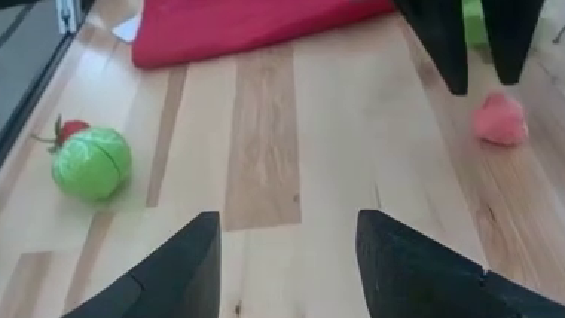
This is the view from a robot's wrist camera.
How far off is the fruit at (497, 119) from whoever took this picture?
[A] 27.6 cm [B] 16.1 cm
A
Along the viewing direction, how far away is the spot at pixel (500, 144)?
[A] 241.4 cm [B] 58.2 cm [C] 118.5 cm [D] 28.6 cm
D
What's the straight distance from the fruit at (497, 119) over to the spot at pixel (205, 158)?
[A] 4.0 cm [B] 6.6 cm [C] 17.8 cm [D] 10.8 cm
C
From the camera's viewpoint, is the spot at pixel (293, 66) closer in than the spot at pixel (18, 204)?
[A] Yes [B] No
B
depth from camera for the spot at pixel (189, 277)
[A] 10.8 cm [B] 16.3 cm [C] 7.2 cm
C
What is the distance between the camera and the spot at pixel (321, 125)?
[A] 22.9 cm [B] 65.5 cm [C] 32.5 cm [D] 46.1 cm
C
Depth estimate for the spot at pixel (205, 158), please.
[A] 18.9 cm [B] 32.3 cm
B
